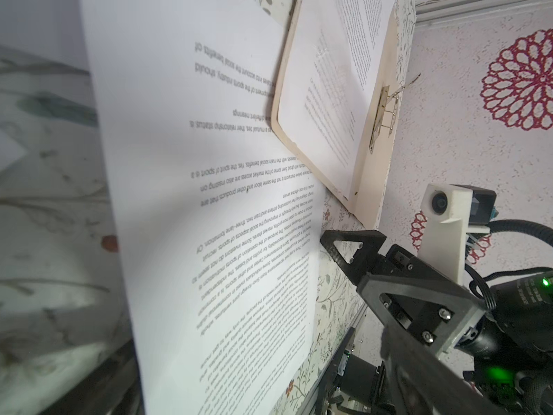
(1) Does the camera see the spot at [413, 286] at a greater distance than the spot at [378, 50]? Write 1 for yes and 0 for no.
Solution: 0
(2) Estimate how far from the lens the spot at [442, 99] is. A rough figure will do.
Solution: approximately 62cm
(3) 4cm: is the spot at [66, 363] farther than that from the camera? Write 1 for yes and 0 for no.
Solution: 1
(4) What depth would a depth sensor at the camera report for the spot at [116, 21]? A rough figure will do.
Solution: approximately 7cm
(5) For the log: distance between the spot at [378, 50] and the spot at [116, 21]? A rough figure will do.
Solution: approximately 35cm
